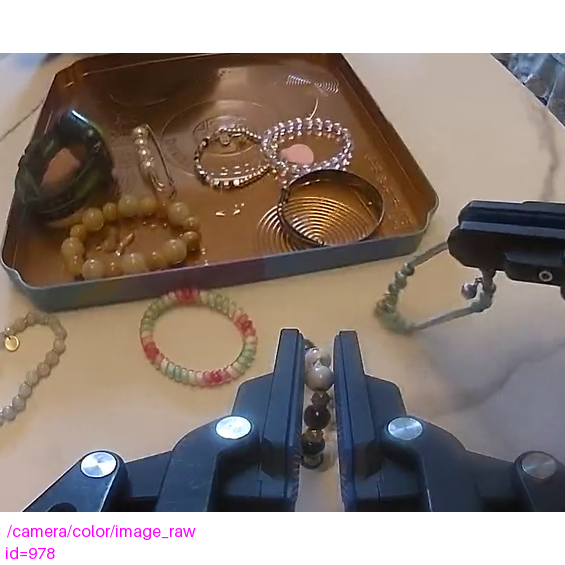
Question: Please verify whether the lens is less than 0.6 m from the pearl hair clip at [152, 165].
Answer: yes

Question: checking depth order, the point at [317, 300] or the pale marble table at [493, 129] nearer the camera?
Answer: point at [317, 300]

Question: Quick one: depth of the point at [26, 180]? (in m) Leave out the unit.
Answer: 0.225

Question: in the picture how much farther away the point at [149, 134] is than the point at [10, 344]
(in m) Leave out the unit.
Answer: 0.094

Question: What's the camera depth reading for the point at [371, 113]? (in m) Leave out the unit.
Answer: 0.304

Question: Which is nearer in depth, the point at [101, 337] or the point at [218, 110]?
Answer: point at [101, 337]

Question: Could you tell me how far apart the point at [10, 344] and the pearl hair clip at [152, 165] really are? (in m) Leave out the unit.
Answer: 0.138

